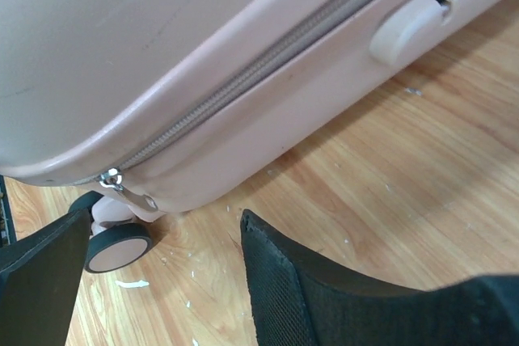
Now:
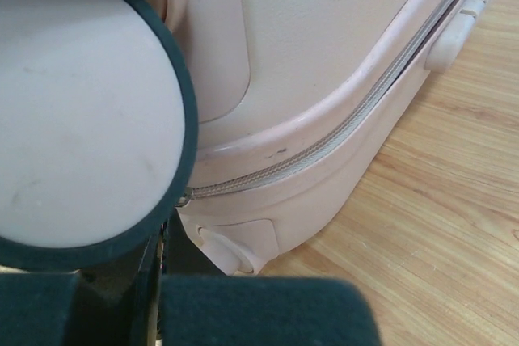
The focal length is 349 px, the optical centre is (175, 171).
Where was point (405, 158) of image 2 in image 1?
[482, 81]
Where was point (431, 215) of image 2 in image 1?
[490, 161]
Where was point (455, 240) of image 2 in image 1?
[512, 197]
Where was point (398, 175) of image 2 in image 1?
[462, 105]
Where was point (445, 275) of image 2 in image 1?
[479, 237]
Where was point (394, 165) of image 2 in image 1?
[461, 90]
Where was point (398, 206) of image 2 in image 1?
[447, 145]
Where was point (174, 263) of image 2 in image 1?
on the gripper
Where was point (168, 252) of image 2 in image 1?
on the gripper
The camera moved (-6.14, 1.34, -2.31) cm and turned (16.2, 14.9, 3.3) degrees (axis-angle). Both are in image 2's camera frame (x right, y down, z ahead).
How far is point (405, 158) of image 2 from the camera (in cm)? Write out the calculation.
Match in image 1: (482, 81)
Lens distortion: small
Without the rotation = (482, 81) rotated by (-16.2, -14.9, -3.3) degrees = (340, 176)
Shift in x = 340 − 405 = -65 px
Pixels from centre = 340 − 175 = 165 px
Depth = (focal length × move right − pixels from centre × move ahead) / shift = (349 × (-6.14) − 165 × (-2.31)) / (-65) = (-2142.86 − (-381.15)) / (-65) = -1761.71 / (-65) = 27.1 cm
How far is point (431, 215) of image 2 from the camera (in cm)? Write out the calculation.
Match in image 1: (490, 161)
Lens distortion: small
Without the rotation = (490, 161) rotated by (-16.2, -14.9, -3.3) degrees = (361, 242)
Shift in x = 361 − 431 = -70 px
Pixels from centre = 361 − 175 = 186 px
Depth = (focal length × move right − pixels from centre × move ahead) / shift = (349 × (-6.14) − 186 × (-2.31)) / (-70) = (-2142.86 − (-429.66)) / (-70) = -1713.2 / (-70) = 24.5 cm
